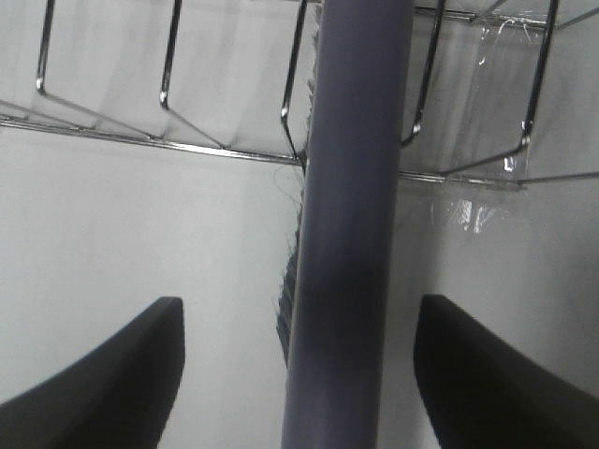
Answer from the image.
Input: Compute the depth of the spot at pixel (444,399) in camera coordinates. Reply in plain English.
Output: Looks like 10.3cm.
Input: Let me know the depth of the spot at pixel (126,432). Reply in plain English.
Output: 8.3cm or so.
Input: What's the range from the camera to the spot at pixel (128,148)? Reply in plain English.
Output: About 24.9cm from the camera.
Input: What's the straight distance from the spot at pixel (126,432) over to the spot at pixel (444,399)? Reply in plain English.
Output: It's about 6.5cm.
Input: How far from the camera would you say the spot at pixel (99,113) is? Reply in plain English.
Output: Estimated at 24.8cm.
Input: Depth of the spot at pixel (270,64) from the viewer? Reply in plain English.
Output: It's roughly 24.1cm from the lens.
Input: From the camera's point of view, is the spot at pixel (584,179) more than 10cm away? Return a boolean.
Output: True
Input: How far is the spot at pixel (224,141) from where the picture was taken? Reply in plain English.
Output: I'd estimate 24.5cm.
